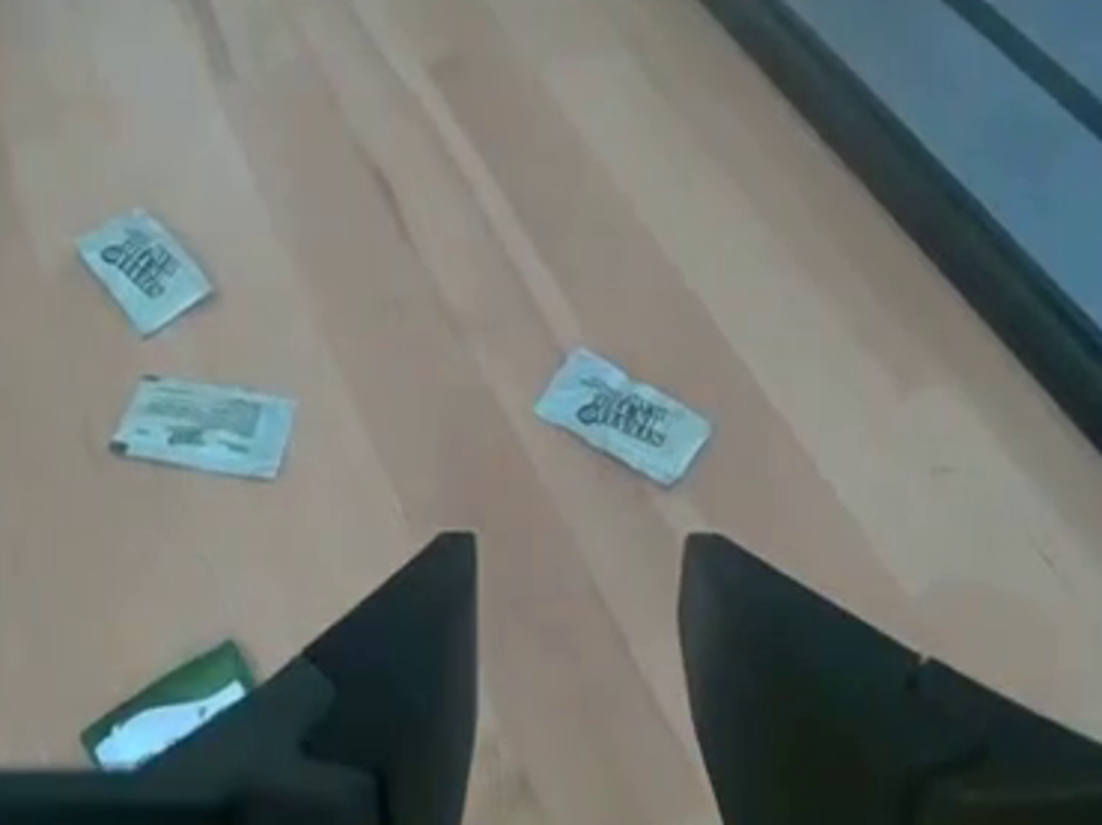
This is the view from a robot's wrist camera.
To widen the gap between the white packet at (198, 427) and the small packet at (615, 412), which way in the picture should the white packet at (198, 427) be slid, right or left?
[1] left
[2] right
[1] left
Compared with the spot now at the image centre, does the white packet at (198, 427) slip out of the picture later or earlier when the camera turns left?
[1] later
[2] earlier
[1] later
